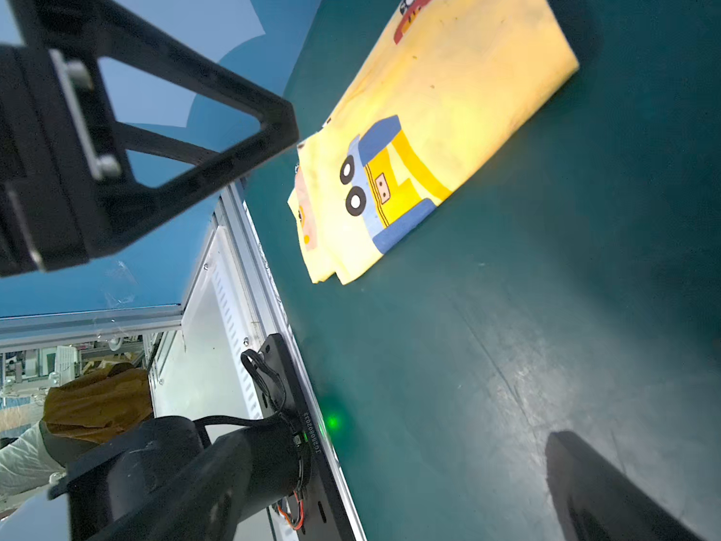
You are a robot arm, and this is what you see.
fingertip-to-cloth at (464, 67) lateral offset	right: 3.9cm
camera-to-cloth at (464, 67) distance	17.2cm
